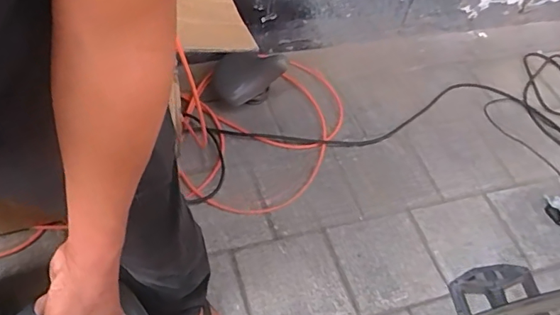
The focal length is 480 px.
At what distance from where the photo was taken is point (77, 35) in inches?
12.96

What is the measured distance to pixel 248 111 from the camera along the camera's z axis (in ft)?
4.84

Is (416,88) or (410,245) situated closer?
(410,245)

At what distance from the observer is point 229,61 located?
4.640 feet

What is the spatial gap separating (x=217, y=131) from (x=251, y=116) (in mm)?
137

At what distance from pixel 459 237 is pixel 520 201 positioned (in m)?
0.26

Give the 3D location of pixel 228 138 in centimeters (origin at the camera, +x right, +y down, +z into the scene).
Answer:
(-14.7, -5.3, 137.5)

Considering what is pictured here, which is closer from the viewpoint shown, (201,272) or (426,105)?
(201,272)

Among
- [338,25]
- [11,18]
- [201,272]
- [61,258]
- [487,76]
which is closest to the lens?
[11,18]

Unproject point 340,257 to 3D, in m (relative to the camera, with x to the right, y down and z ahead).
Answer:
(0.151, 0.254, 1.236)

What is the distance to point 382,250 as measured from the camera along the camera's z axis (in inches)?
50.12

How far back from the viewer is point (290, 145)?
1426mm

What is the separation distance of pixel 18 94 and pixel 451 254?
3.793 feet

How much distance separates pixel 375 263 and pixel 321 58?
71.4cm

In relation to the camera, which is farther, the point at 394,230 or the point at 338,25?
the point at 338,25

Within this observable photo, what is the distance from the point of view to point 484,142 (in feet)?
5.09

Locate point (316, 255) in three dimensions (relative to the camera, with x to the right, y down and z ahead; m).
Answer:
(0.091, 0.247, 1.222)

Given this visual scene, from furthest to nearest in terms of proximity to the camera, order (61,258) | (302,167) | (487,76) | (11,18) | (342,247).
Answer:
1. (487,76)
2. (302,167)
3. (342,247)
4. (61,258)
5. (11,18)

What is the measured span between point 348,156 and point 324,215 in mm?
220

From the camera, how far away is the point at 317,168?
1.40 metres

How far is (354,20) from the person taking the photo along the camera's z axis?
5.253 feet

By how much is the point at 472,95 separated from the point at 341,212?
714 mm

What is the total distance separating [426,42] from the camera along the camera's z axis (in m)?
1.75
